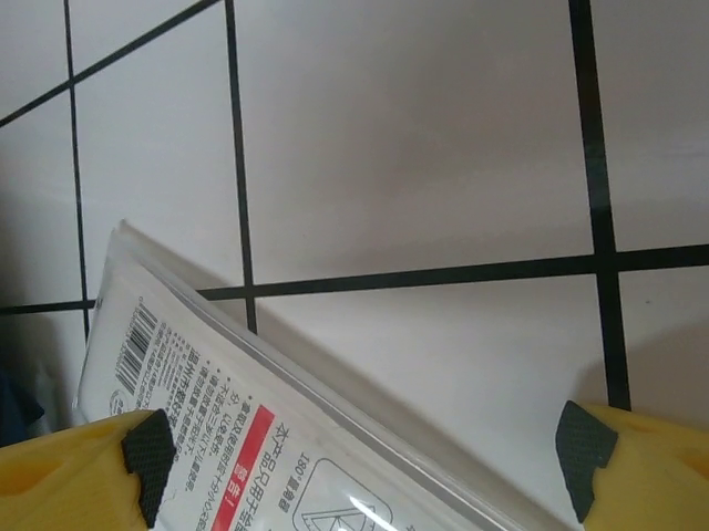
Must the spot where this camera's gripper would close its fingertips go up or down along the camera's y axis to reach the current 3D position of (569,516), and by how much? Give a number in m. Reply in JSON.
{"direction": "down", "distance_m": 0.018}

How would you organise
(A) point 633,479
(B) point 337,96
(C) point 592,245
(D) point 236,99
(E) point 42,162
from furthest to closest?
1. (E) point 42,162
2. (D) point 236,99
3. (B) point 337,96
4. (C) point 592,245
5. (A) point 633,479

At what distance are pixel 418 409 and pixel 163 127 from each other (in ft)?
0.441

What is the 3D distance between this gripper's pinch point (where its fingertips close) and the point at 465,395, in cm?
2.7

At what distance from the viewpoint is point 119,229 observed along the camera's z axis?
0.177m

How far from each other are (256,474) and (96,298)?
11.0cm

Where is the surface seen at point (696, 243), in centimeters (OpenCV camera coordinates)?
(6.4, -0.5, 8.1)

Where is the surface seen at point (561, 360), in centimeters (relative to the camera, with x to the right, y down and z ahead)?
(4.4, 1.9, 9.3)

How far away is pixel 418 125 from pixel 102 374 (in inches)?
6.08

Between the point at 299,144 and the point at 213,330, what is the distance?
0.065 meters

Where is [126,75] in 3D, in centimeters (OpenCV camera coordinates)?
(-9.1, -7.8, 17.3)

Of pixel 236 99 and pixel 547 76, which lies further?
pixel 236 99

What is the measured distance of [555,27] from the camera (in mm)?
92

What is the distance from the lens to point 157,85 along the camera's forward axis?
0.535 ft

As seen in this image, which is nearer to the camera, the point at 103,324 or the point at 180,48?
the point at 180,48

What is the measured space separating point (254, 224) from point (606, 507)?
11.3 centimetres

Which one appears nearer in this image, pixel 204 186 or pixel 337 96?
pixel 337 96

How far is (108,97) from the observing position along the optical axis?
180mm

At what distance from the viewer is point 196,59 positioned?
15.2 centimetres

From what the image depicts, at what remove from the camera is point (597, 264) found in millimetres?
89

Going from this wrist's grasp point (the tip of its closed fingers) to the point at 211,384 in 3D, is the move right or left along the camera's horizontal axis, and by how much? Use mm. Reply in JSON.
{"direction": "left", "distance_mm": 48}

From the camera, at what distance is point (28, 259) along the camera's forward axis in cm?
22.0

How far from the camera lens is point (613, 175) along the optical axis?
0.088 metres

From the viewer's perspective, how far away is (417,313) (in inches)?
4.33

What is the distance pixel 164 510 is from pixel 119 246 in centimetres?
10.0

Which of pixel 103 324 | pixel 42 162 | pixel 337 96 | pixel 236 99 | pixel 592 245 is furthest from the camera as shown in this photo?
pixel 42 162

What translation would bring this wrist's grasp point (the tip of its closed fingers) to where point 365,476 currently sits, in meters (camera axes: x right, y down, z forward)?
(0.001, 0.018, 0.018)
